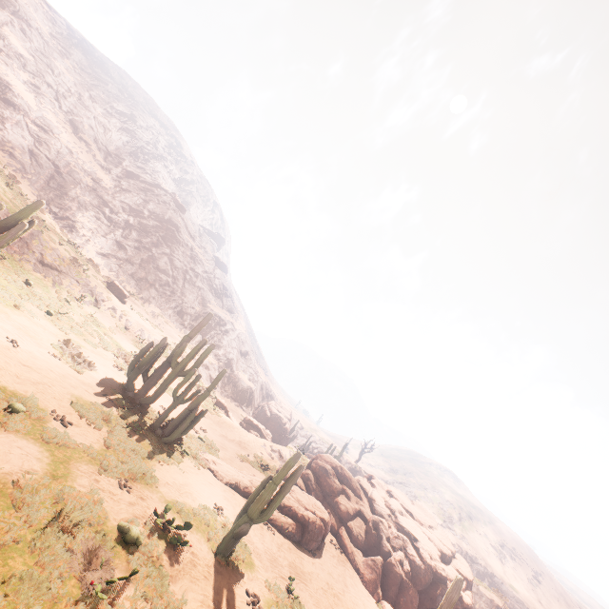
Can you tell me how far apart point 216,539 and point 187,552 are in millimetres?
1618

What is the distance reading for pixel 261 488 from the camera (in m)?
9.78

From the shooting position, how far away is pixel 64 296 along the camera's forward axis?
2091cm

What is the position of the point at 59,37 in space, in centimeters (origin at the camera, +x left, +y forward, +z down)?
(4899, 6088, -5336)

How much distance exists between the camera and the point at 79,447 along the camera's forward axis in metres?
8.28

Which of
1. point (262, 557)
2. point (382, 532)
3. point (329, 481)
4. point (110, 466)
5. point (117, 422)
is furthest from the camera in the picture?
point (329, 481)

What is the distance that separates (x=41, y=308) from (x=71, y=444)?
11965mm

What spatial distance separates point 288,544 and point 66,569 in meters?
10.5

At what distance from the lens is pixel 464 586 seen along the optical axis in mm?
18125

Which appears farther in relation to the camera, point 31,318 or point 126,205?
point 126,205

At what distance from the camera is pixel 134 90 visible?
75562 mm

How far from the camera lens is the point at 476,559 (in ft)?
164

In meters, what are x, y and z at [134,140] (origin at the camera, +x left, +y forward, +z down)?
(36.71, 65.81, -35.48)

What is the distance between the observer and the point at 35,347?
1182 centimetres

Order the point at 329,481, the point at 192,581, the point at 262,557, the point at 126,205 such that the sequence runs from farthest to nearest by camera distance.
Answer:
the point at 126,205 → the point at 329,481 → the point at 262,557 → the point at 192,581

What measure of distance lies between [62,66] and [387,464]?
105 metres

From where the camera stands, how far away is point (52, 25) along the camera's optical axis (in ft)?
198

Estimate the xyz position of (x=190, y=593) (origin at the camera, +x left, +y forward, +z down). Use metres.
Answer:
(2.54, 6.81, 6.46)

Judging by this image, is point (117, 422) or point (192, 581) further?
point (117, 422)

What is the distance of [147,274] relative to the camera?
4275 cm

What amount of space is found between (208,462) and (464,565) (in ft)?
61.8

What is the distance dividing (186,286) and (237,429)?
1189 inches

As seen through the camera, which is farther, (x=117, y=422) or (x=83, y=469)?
(x=117, y=422)
